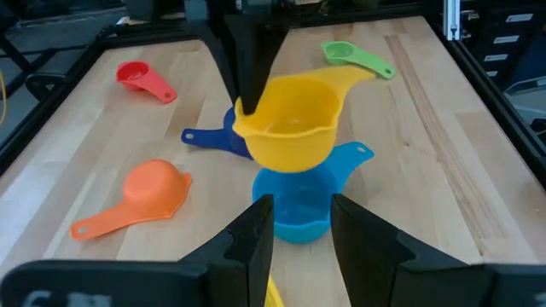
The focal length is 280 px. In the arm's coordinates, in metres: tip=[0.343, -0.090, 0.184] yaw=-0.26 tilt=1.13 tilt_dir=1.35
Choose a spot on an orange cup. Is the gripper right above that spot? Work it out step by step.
Orange cup: at (154, 192)
Going straight down, the gripper lands: below the image
Gap right in the image ≈ -0.161 m
Gap up in the image ≈ 0.128 m
Image right, in the arm's axes = (cos(yaw), sin(yaw)) = (cos(-0.26), sin(-0.26)) = (0.966, -0.257)
Image up, in the arm's axes = (-sin(yaw), cos(yaw)) = (0.257, 0.966)
Move = gap right × image right + gap up × image up = -0.161 × (0.966, -0.257) + 0.128 × (0.257, 0.966) = (-0.123, 0.165) m
New position = tip + move = (0.343, -0.090) + (-0.123, 0.165) = (0.220, 0.075) m
Distance to move = √((-0.123)² + 0.165²) = 0.206 m
Lined up (within 0.02 m)? 0.206 ≥ 0.02, so no
